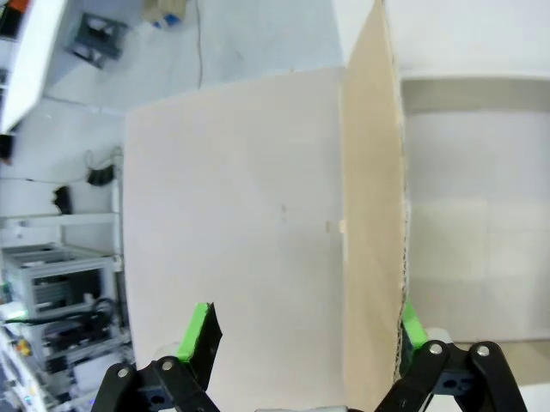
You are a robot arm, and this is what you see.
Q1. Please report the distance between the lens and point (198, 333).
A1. 117 millimetres

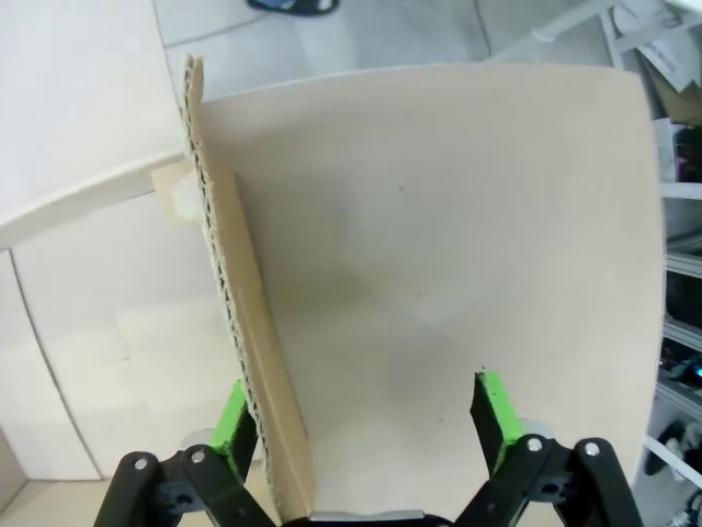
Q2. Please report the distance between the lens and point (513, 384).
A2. 308 millimetres

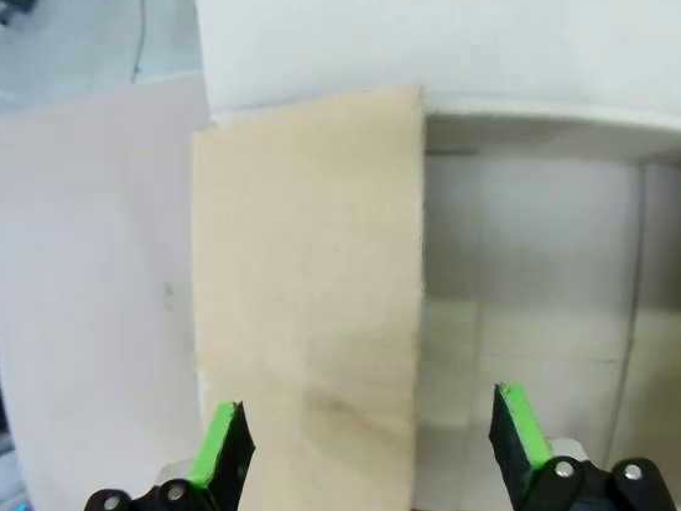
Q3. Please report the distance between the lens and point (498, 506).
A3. 270 millimetres

